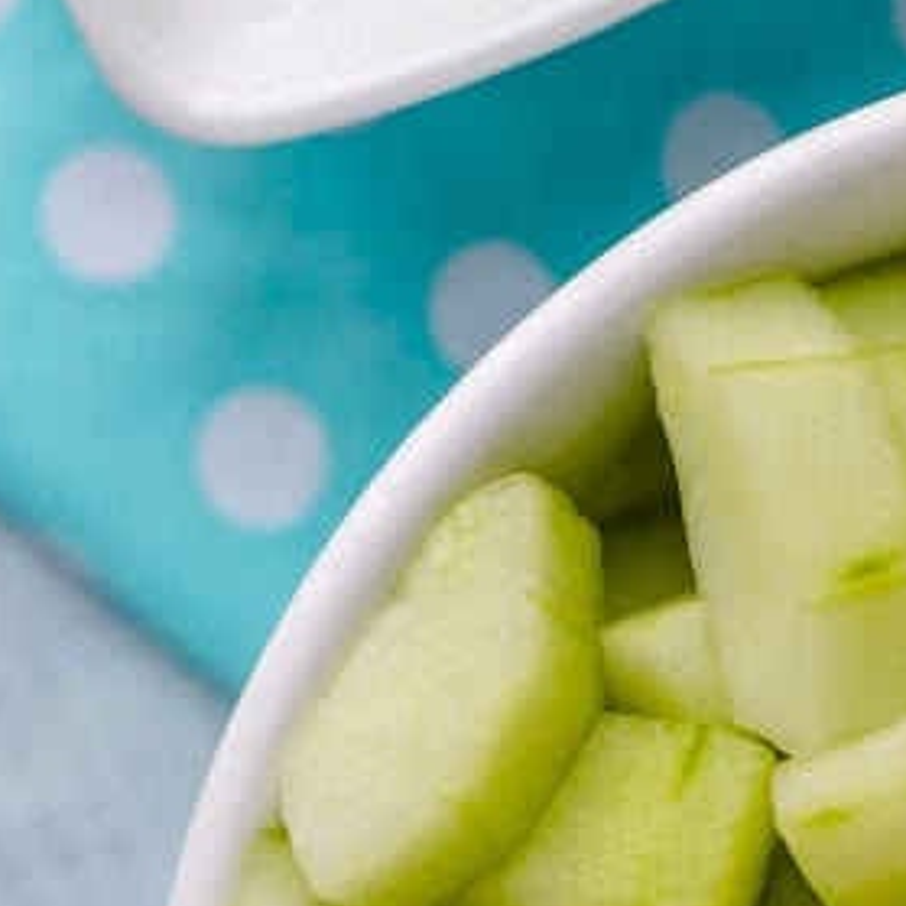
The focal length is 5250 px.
What's the depth of the diced cucumber at [797, 514] in this frame?
Answer:
312mm
